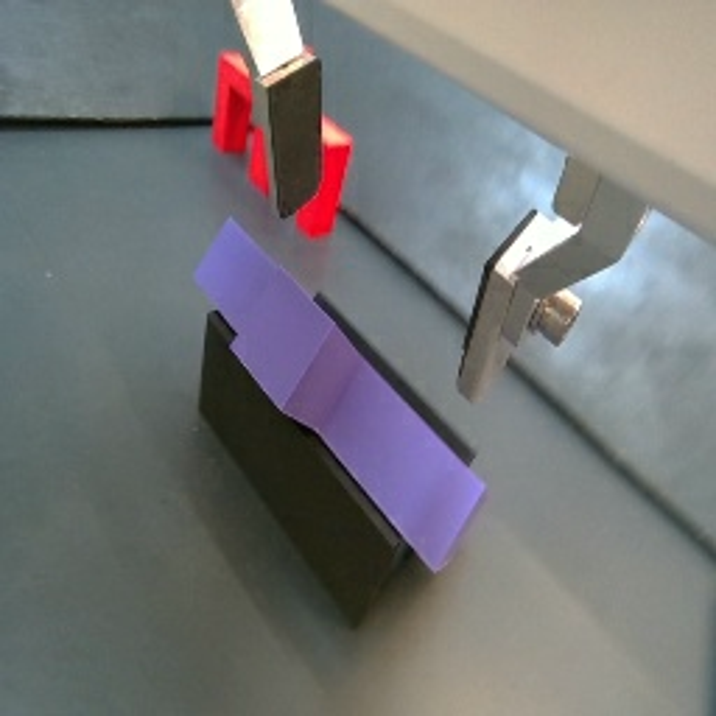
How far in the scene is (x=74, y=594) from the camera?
0.543 feet

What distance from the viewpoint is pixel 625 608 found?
0.247 m

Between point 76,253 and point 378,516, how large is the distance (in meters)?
0.245

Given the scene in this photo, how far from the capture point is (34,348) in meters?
0.229

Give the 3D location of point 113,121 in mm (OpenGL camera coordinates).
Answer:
(-221, 168, -406)

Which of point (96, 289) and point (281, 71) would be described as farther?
point (96, 289)

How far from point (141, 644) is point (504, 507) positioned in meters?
0.202

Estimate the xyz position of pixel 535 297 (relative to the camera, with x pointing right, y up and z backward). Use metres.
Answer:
(0.043, 0.011, -0.100)

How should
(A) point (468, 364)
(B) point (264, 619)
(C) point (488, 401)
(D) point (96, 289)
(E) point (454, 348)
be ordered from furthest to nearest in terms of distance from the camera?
1. (E) point (454, 348)
2. (C) point (488, 401)
3. (D) point (96, 289)
4. (B) point (264, 619)
5. (A) point (468, 364)

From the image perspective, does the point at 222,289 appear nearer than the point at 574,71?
No

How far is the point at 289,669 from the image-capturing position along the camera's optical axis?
0.173 meters

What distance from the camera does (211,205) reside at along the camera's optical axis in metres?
0.377

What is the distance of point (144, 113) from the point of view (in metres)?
0.423

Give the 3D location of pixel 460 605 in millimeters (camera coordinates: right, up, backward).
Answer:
(55, -91, -215)

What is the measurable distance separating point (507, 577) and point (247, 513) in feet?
0.459

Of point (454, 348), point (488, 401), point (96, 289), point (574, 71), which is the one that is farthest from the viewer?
point (454, 348)

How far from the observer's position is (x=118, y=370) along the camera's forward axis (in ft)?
0.779

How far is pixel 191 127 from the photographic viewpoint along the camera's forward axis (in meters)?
0.468

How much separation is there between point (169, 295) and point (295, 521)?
0.155 metres

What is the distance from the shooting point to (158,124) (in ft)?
1.453

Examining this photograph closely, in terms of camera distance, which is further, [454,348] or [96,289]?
[454,348]

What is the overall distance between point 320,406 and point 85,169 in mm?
298

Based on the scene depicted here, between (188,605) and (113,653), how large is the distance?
0.028 metres
